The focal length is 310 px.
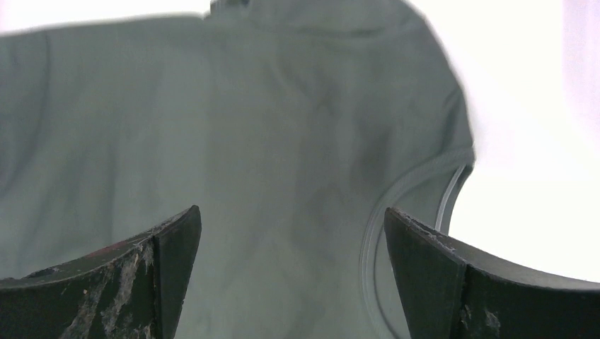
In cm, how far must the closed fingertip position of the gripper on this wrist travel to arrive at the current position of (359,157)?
11.8

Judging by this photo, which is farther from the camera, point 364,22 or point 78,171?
point 78,171

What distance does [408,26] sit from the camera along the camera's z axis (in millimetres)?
240

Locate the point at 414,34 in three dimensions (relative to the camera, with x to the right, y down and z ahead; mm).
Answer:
(89, -107, 239)

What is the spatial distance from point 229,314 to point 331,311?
0.10 metres

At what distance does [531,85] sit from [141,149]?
33.7 cm

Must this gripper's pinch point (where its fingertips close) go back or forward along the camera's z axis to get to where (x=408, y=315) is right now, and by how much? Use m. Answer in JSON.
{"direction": "back", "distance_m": 0.031}

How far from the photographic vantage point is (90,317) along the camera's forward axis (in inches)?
2.70

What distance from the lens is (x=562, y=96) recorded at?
21.5 centimetres

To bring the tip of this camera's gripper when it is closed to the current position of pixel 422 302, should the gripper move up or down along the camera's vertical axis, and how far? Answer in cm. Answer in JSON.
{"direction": "down", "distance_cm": 2.5}

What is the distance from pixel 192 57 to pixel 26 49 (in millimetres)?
210

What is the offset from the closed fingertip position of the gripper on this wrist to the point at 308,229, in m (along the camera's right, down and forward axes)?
(0.011, 0.029, 0.111)

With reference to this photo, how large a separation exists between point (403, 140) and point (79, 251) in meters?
0.34

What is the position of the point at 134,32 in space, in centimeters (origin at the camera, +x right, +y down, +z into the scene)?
(-16.5, -13.8, 30.1)

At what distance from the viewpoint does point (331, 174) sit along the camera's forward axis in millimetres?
255

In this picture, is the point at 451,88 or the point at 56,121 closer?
the point at 451,88

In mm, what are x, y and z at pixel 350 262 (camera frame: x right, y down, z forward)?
(41, 75, 252)

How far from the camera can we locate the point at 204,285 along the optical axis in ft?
0.93

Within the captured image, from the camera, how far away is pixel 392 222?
138 mm

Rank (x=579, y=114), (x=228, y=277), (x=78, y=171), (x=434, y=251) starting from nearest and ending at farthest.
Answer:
(x=434, y=251) < (x=579, y=114) < (x=228, y=277) < (x=78, y=171)

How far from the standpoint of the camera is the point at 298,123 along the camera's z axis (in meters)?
0.26

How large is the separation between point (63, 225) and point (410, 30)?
1.284ft

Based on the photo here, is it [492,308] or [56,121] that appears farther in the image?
[56,121]

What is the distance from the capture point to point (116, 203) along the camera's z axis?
308mm

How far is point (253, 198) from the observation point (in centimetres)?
27.2

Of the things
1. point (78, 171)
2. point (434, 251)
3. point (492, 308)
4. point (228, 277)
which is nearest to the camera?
point (492, 308)

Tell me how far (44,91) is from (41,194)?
0.371ft
